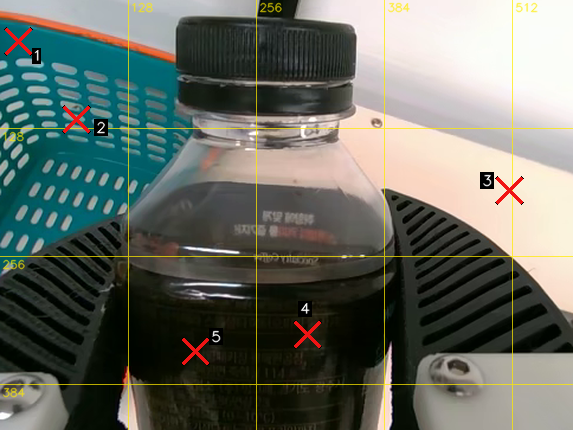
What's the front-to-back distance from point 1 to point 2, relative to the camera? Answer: by 0.087 metres
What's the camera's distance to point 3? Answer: About 0.550 metres.
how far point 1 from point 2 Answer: ~0.109 metres
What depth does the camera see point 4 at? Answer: The depth is 0.086 metres.
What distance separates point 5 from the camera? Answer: Roughly 0.087 metres from the viewpoint.
